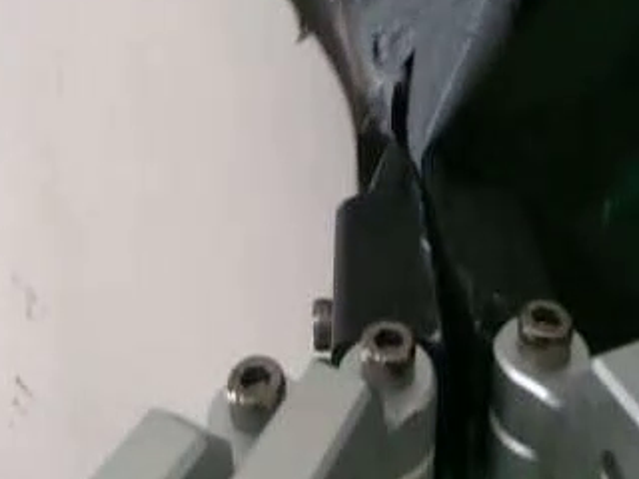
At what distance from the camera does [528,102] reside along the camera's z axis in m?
0.137

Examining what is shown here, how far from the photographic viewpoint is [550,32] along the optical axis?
131 millimetres

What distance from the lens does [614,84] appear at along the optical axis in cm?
13.6

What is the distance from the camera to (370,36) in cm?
12.7

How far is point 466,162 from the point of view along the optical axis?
12.9 cm

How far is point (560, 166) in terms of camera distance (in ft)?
0.467

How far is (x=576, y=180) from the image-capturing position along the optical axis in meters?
0.143

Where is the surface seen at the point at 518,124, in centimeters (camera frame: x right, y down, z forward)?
(4.3, -1.9, 13.8)

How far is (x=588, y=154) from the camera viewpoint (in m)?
0.142

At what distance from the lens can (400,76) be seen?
125 mm

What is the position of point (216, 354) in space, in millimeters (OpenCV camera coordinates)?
(-43, 35, 278)
